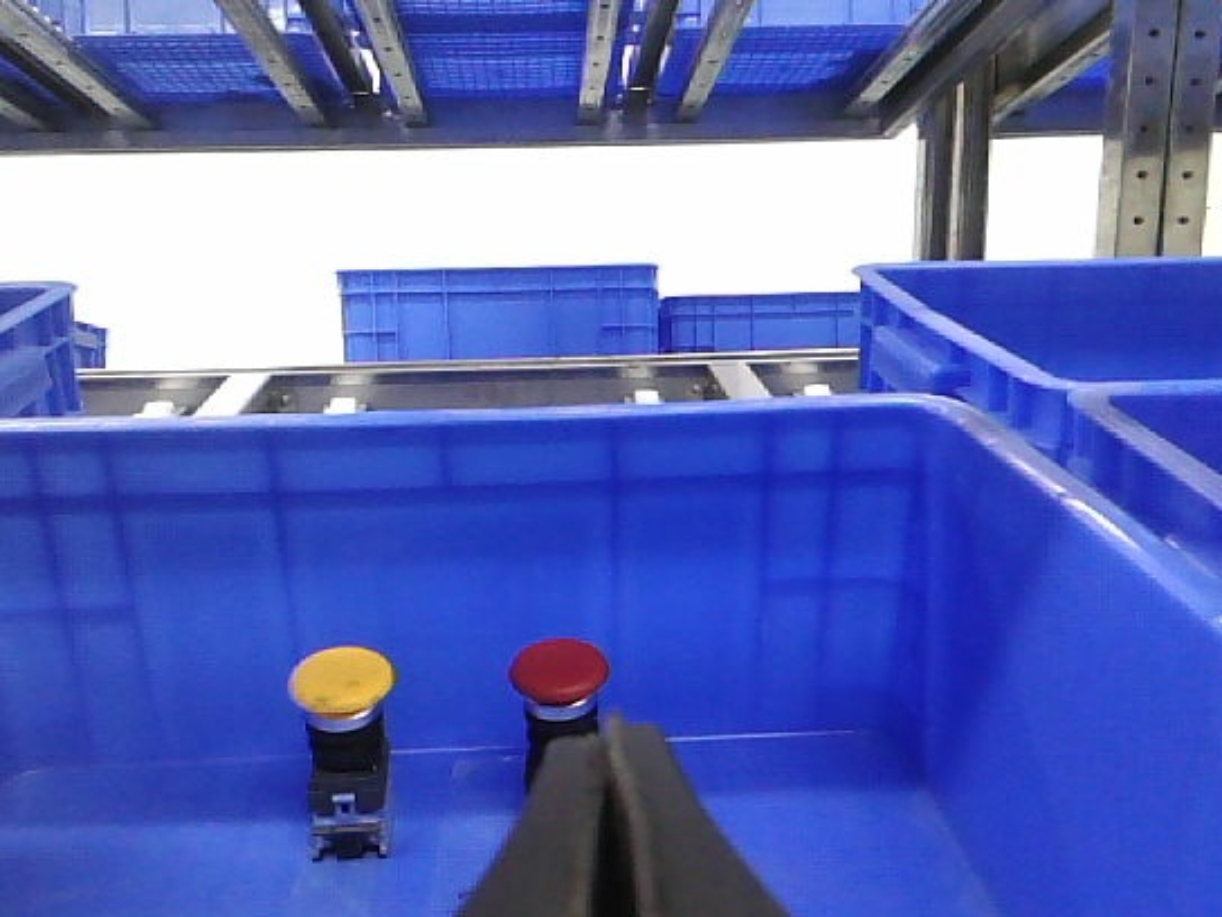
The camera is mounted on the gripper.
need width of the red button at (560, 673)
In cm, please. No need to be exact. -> Looks like 4 cm.
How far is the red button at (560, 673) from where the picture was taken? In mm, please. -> 423 mm.
